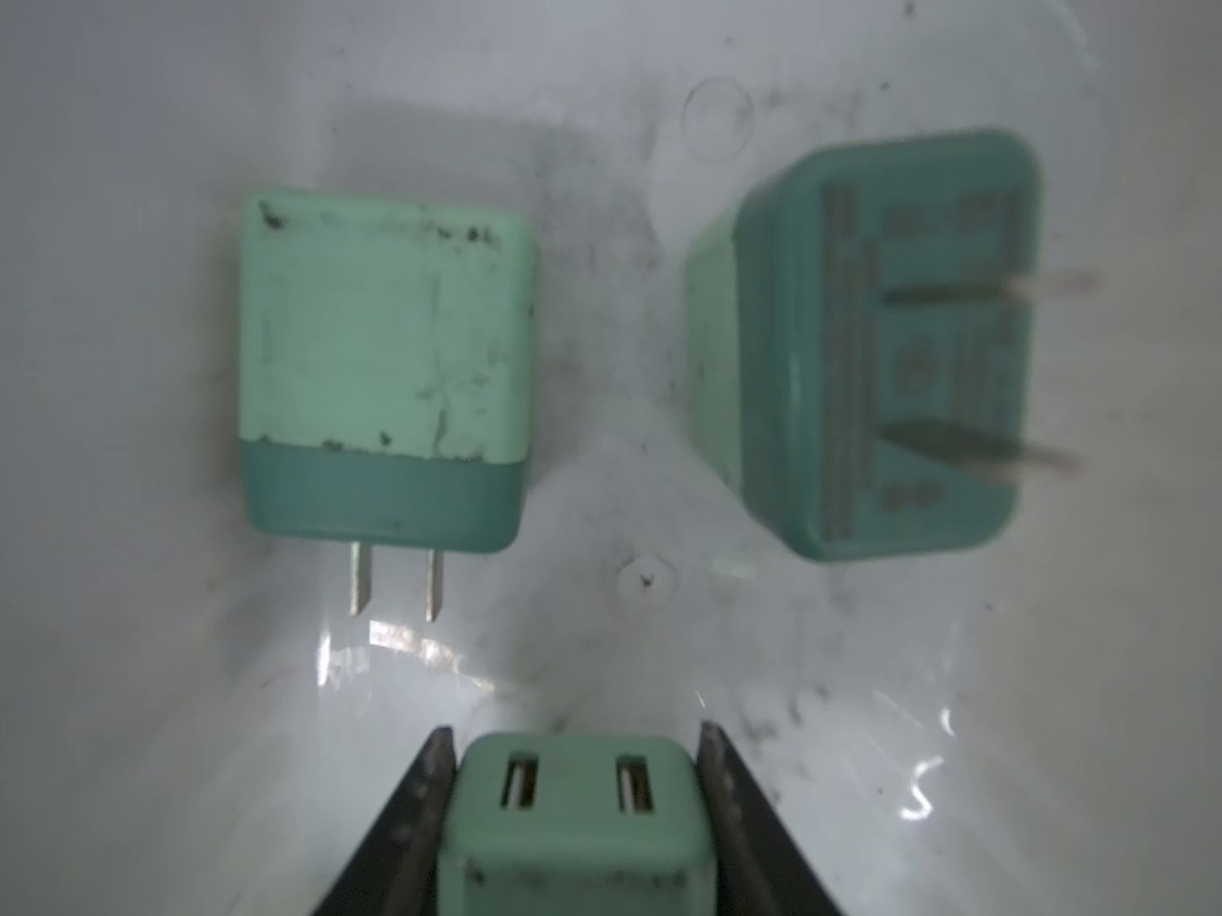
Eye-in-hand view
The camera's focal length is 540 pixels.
Query: Could a parallel gripper set to 7 centimetres close around the green plug at 388,291?
A. Yes
B. No
Result: A. Yes
Query: Please report the distance between the lens and the green plug at 388,291.
A. 7.3 centimetres
B. 3.6 centimetres
Result: A. 7.3 centimetres
